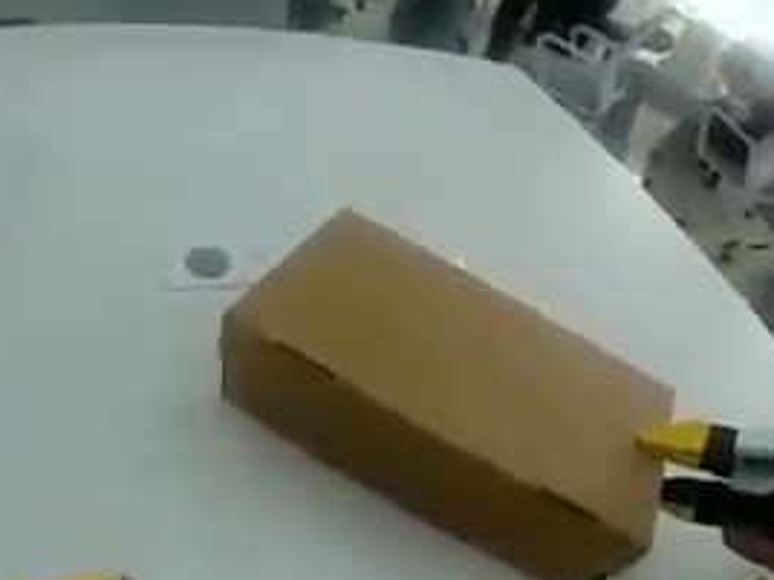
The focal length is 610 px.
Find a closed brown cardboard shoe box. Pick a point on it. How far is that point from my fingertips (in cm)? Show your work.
Where the fingertips would meet: at (418, 558), depth ≈ 12.4 cm
Closed brown cardboard shoe box: at (443, 388), depth ≈ 37.7 cm
Ahead = object depth - fingertip depth = 37.7 - 12.4 = 25.3 cm
Right of the fingertips ≈ 1.0 cm
Down from the fingertips ≈ -1.0 cm
Distance = √(ahead² + right² + down²) = √(25.3² + 1.0² + (-1.0)²) = 25.3 cm
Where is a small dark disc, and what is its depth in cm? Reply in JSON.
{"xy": [206, 264], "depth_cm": 50.8}
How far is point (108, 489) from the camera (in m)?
0.342
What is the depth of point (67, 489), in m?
0.331
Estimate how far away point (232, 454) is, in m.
0.394
